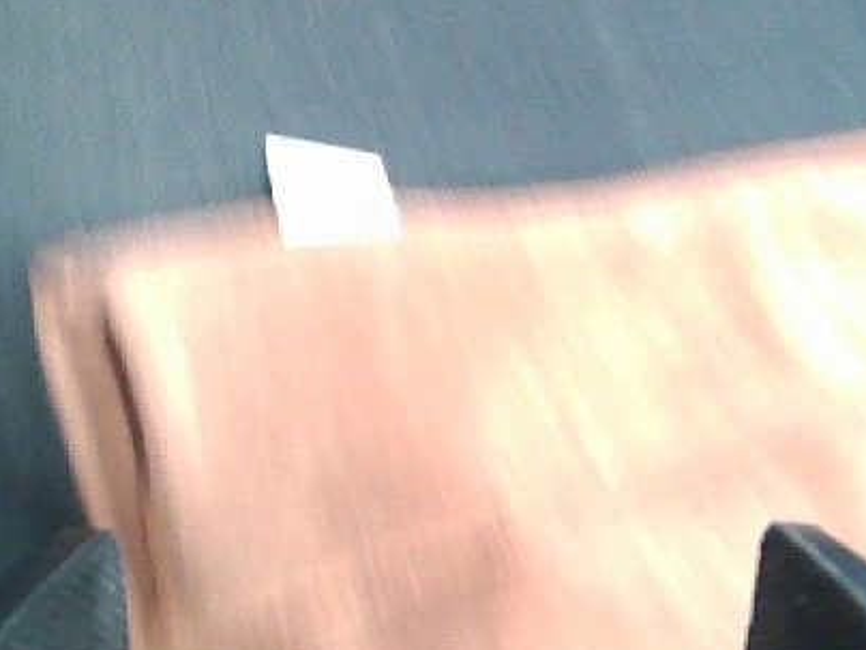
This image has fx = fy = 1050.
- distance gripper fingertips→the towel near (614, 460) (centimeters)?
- 10.7 cm
